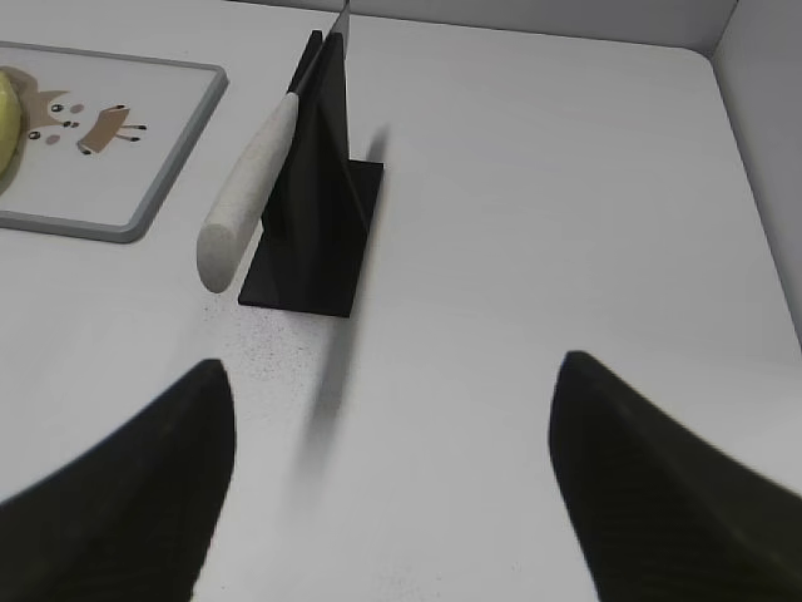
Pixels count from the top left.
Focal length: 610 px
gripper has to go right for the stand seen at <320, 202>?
No
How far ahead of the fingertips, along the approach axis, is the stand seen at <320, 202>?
302mm
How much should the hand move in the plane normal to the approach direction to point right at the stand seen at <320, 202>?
47mm to the left; 52mm down
